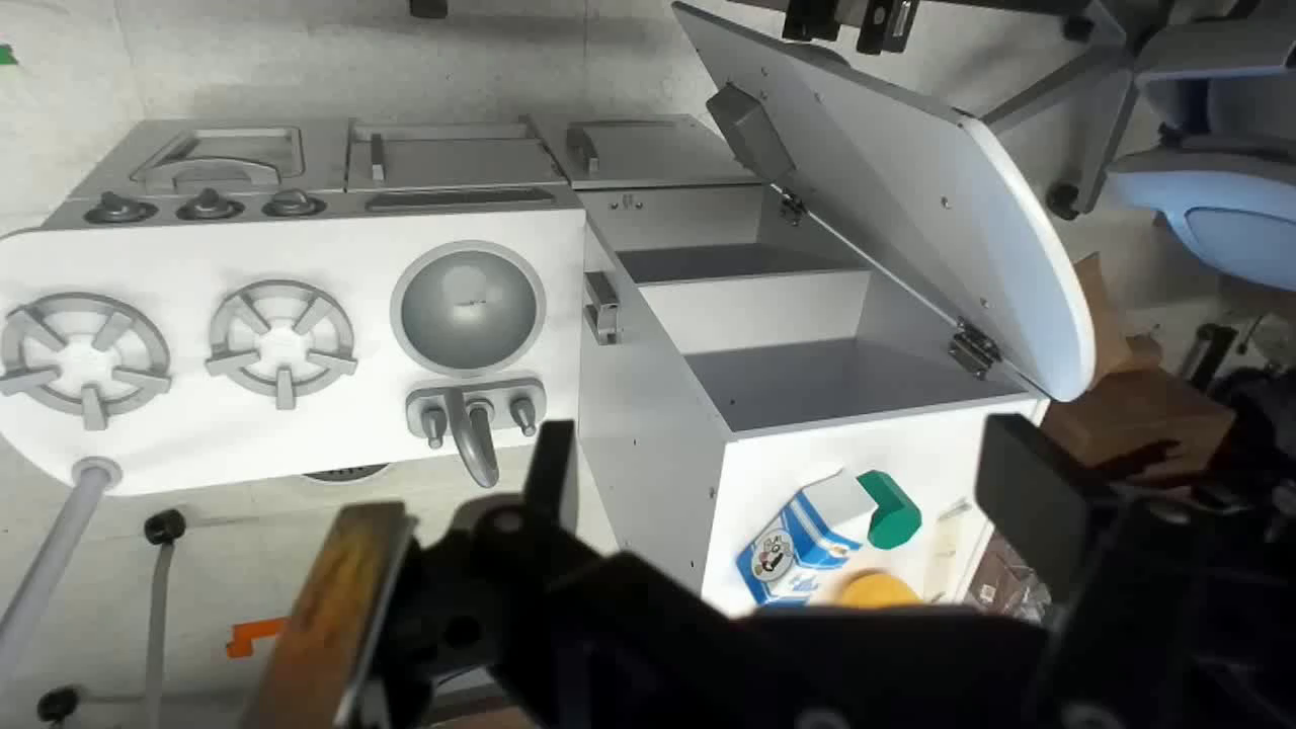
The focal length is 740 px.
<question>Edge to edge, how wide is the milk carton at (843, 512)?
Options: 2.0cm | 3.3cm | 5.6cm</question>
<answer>5.6cm</answer>
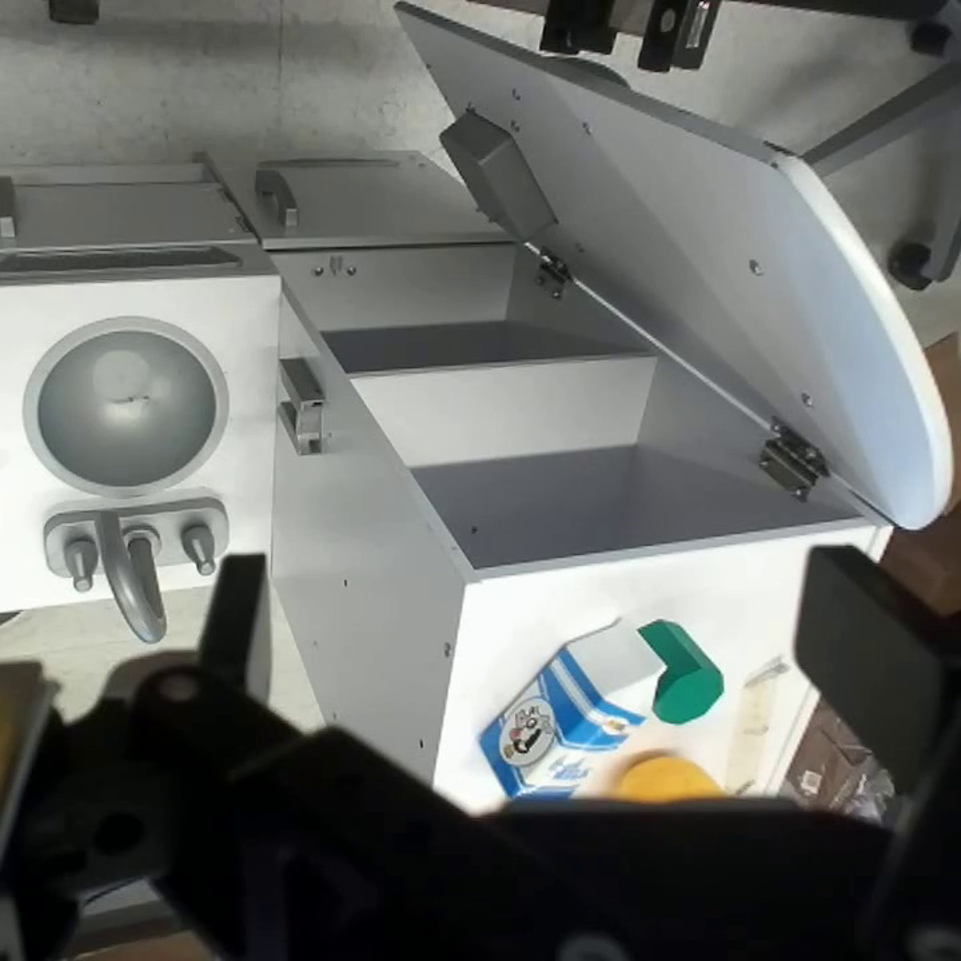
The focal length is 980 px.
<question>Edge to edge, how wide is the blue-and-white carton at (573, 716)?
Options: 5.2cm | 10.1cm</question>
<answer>5.2cm</answer>
